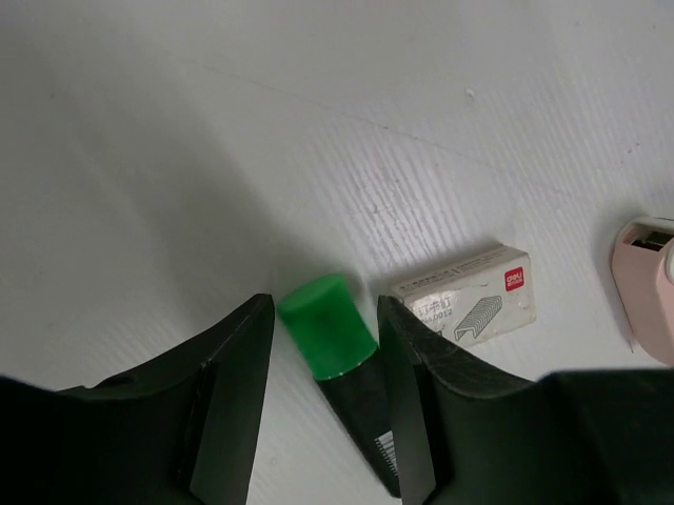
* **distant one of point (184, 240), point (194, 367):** point (184, 240)
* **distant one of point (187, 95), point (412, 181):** point (412, 181)
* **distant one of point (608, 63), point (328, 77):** point (608, 63)
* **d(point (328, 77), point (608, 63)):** 115 millimetres
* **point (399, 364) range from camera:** 90 millimetres
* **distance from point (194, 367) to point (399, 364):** 43 millimetres
